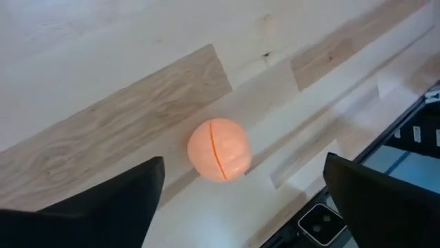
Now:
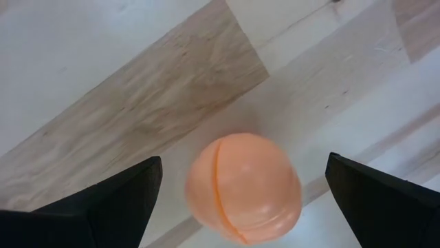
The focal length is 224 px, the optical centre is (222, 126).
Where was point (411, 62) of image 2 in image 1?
[299, 91]
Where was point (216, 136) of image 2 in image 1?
[201, 122]
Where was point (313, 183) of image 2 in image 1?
[252, 158]
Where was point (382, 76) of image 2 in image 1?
[287, 97]
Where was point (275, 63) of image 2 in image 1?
[235, 83]
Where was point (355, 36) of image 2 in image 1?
[274, 74]
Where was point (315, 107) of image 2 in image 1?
[255, 110]
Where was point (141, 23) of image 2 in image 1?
[167, 51]
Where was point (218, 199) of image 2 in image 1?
[213, 147]
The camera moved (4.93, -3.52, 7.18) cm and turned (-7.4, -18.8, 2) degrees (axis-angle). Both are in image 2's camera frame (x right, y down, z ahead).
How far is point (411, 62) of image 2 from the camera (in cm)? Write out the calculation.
Match in image 1: (299, 91)
Lens distortion: small
Corrected for the turn = (299, 91) rotated by (7.4, 18.8, -2) degrees = (398, 45)
Shift in y = 45 − 62 = -17 px
Pixels from centre = 45 − 126 = -81 px
Depth = (focal length × move down − pixels from centre × move ahead) ÷ shift = (224 × (-3.52) − (-81) × 7.18) ÷ (-17) = (-788.48 − (-581.58)) ÷ (-17) = -206.9 ÷ (-17) = 12.2 cm
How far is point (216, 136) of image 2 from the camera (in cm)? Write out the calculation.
Match in image 1: (201, 122)
Lens distortion: small
Corrected for the turn = (201, 122) rotated by (7.4, 18.8, -2) degrees = (275, 92)
Shift in x = 275 − 216 = 59 px
Pixels from centre = 275 − 222 = 53 px
Depth = (focal length × move right − pixels from centre × move ahead) ÷ shift = (224 × 4.93 − 53 × 7.18) ÷ 59 = (1104.32 − 380.54) ÷ 59 = 723.78 ÷ 59 = 12.3 cm
